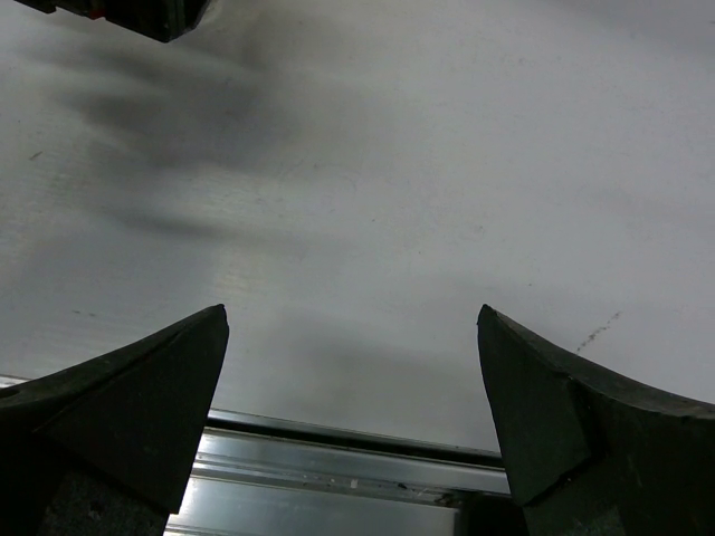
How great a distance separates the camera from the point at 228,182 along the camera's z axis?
0.241 metres

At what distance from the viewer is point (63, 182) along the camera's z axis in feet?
0.745

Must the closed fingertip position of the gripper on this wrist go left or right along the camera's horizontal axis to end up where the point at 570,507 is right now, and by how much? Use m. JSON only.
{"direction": "right", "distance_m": 0.044}

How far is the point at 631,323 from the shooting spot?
252 millimetres

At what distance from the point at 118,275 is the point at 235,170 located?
81 millimetres

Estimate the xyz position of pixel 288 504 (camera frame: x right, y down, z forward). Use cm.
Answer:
(-3.6, 11.0, 20.1)

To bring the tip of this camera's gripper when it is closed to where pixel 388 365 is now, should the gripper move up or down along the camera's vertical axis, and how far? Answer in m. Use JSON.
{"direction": "down", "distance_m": 0.033}

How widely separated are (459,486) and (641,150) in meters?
0.243

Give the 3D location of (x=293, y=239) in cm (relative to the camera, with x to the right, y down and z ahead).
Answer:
(-3.9, -1.4, 23.7)

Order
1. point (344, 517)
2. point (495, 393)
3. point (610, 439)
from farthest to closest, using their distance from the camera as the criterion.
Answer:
point (344, 517) → point (495, 393) → point (610, 439)

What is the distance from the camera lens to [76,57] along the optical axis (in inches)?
9.77

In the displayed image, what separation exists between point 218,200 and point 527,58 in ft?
0.741

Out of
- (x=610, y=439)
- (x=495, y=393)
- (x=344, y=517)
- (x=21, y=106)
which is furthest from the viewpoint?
(x=21, y=106)

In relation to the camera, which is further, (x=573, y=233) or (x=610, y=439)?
(x=573, y=233)

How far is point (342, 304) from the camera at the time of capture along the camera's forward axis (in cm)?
23.1

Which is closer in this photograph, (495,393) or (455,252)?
(495,393)

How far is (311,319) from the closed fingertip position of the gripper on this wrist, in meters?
0.081

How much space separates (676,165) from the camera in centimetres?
29.0

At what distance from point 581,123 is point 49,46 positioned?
1.071 feet

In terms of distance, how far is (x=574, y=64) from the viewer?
0.302 meters

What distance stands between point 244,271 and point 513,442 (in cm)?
15.9

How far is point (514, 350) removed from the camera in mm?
113

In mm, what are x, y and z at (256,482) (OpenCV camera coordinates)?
(-51, 101, 202)

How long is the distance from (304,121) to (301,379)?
0.147 metres

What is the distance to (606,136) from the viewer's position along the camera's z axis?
288 mm

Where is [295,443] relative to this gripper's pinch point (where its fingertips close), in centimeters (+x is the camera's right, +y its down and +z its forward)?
(-2.8, 6.6, 5.9)
